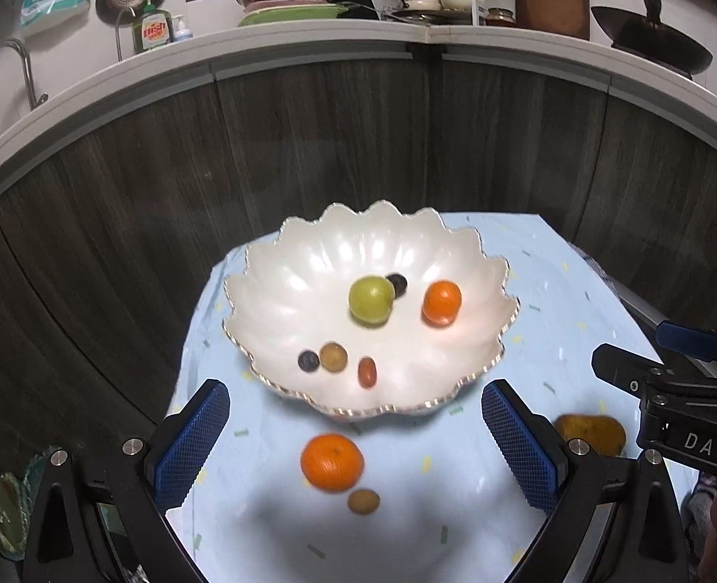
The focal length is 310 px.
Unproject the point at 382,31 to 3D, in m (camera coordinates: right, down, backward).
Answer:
(0.045, -0.466, -0.410)

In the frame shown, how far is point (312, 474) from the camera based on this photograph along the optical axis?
189 millimetres

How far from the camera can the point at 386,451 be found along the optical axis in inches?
9.08

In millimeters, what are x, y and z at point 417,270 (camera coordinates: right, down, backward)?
(73, -26, -377)

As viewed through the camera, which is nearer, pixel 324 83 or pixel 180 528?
pixel 180 528

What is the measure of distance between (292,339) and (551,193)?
503mm

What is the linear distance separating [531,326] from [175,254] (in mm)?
522

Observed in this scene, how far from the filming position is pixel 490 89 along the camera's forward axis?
45.1cm

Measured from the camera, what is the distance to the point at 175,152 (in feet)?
1.170

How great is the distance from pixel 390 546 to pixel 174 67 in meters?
0.559

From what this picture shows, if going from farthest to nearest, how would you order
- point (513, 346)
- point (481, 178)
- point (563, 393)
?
point (481, 178)
point (513, 346)
point (563, 393)

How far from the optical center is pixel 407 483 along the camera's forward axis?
208 mm

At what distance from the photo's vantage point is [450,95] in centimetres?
53.0

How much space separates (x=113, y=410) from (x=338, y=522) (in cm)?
59.7

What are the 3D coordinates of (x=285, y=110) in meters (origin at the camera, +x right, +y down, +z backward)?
(-0.116, -0.291, -0.426)

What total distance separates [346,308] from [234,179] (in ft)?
0.936

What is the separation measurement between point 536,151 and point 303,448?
0.572m

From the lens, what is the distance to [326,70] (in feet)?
1.387

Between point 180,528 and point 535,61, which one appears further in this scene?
point 535,61

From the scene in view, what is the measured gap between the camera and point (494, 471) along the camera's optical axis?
0.205m

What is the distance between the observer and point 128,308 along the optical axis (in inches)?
16.60

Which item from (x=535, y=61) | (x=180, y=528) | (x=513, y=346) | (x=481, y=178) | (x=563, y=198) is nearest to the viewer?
(x=180, y=528)

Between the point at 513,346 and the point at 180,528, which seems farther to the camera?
the point at 513,346
